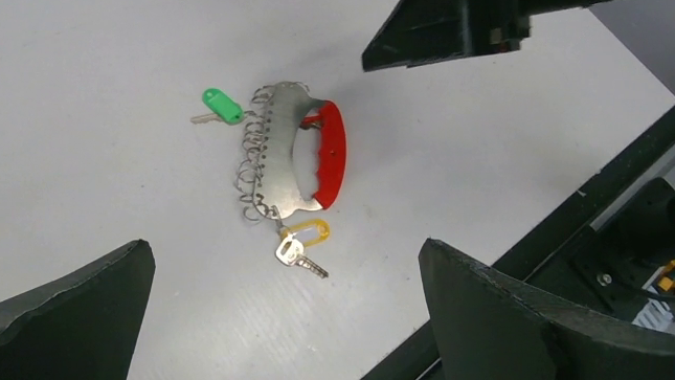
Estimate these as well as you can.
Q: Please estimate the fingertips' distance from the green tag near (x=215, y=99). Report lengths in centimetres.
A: approx. 33.2 centimetres
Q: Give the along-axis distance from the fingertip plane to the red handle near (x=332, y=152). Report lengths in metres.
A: approx. 0.242 metres
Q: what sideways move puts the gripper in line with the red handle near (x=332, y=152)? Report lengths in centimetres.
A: right 3.9 centimetres
